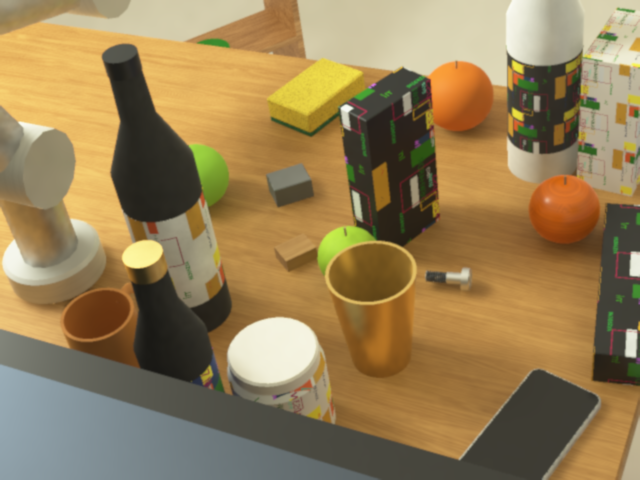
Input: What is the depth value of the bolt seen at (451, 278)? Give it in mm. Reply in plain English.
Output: From the viewpoint of this photo, the bolt seen at (451, 278) is 1017 millimetres away.
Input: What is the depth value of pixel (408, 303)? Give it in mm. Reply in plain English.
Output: From the viewpoint of this photo, pixel (408, 303) is 897 millimetres away.
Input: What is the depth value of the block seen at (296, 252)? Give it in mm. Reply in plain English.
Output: From the viewpoint of this photo, the block seen at (296, 252) is 1074 millimetres away.
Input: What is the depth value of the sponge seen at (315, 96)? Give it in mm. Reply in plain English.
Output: From the viewpoint of this photo, the sponge seen at (315, 96) is 1250 millimetres away.
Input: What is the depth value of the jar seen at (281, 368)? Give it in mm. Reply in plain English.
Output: From the viewpoint of this photo, the jar seen at (281, 368) is 844 millimetres away.
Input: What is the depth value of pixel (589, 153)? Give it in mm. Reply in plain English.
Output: From the viewpoint of this photo, pixel (589, 153) is 1086 millimetres away.
